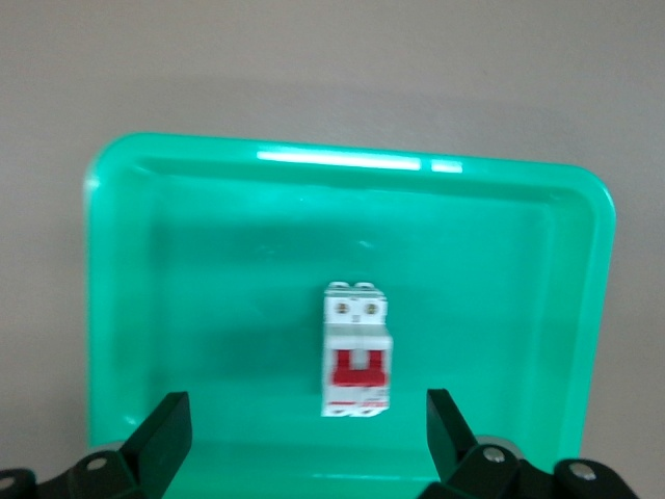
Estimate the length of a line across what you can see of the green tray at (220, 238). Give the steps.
Real size ≈ 33.1 cm
Edge pixels: (90, 311), (596, 342)
Apparent size = sqrt((596 - 90)^2 + (342 - 311)^2) = 507 px
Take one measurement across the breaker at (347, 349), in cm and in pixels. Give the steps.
Real size ≈ 3.8 cm
Edge pixels: (323, 349), (390, 350)
Apparent size = sqrt((390 - 323)^2 + (350 - 349)^2) = 67 px
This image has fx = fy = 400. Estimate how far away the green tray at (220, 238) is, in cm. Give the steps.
Depth = focal length * real size / apparent size = 400 * 33.1 / 507 = 26.1 cm
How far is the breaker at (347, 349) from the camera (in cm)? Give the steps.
Depth = focal length * real size / apparent size = 400 * 3.8 / 67 = 22.7 cm
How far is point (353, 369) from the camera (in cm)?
22.2
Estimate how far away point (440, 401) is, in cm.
13.6
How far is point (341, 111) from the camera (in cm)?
26.7
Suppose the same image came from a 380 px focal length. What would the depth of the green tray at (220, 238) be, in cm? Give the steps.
Depth = focal length * real size / apparent size = 380 * 33.1 / 507 = 24.8 cm
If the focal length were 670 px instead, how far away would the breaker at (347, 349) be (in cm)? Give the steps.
Depth = focal length * real size / apparent size = 670 * 3.8 / 67 = 38.0 cm
